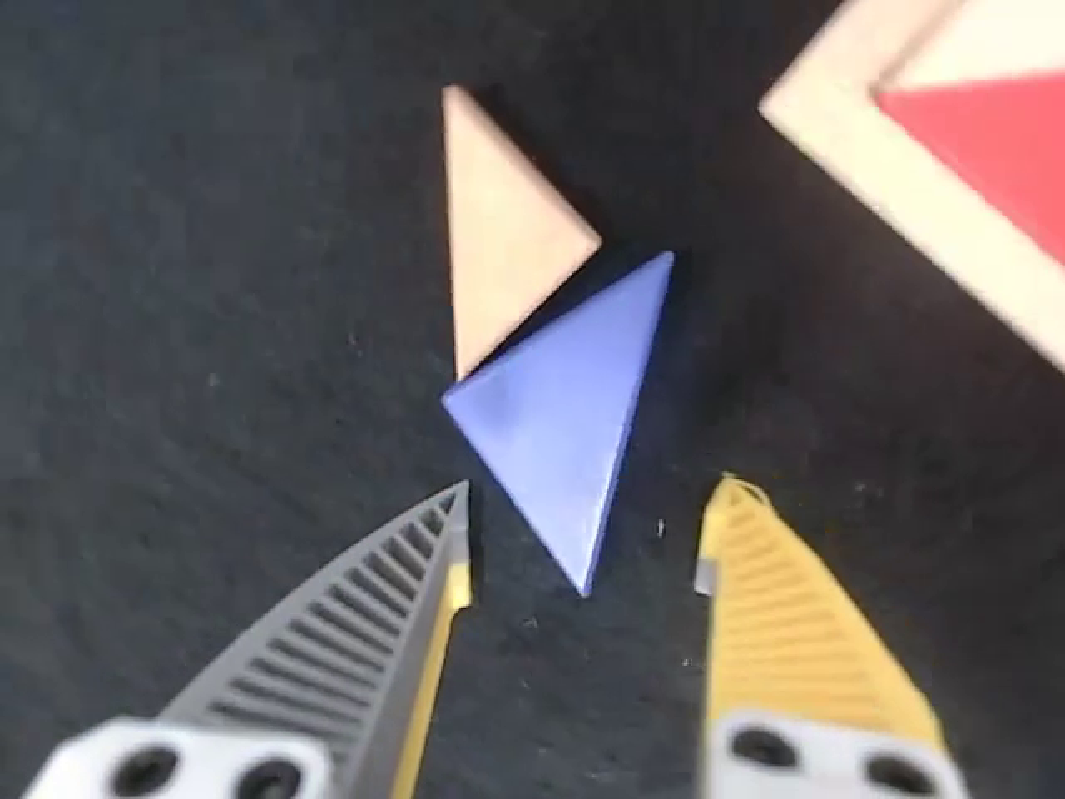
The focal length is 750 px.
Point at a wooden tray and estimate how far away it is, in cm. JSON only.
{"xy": [866, 158], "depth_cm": 11.5}
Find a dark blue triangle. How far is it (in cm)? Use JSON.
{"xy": [566, 406], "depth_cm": 13.9}
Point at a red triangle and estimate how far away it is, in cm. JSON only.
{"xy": [999, 133], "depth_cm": 10.8}
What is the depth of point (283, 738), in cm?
7.2
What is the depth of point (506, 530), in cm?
15.1
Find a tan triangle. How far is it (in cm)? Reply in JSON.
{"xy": [496, 252], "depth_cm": 12.9}
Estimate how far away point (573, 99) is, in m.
0.122
